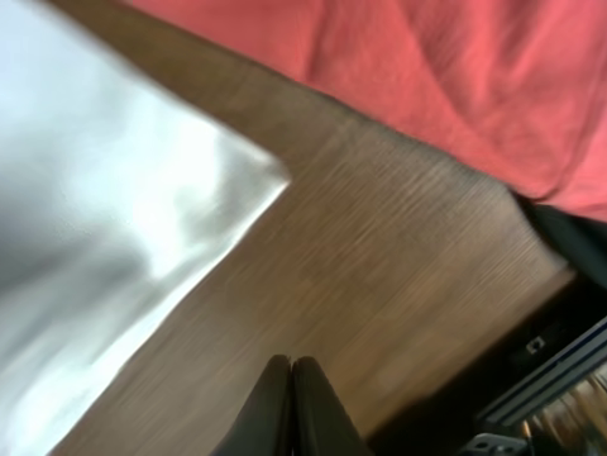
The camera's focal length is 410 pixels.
How much distance separates the camera from the red garment located at column 497, row 88?
A. 5.8 cm B. 34.2 cm C. 18.9 cm D. 10.4 cm
Answer: D
Tell me which of point column 339, row 338 and point column 359, row 170 sits nearer to the lens.
A. point column 359, row 170 B. point column 339, row 338
Answer: A
distance from the red garment located at column 497, row 88 to point column 13, row 94?
A. 23.2 cm B. 11.3 cm
Answer: B
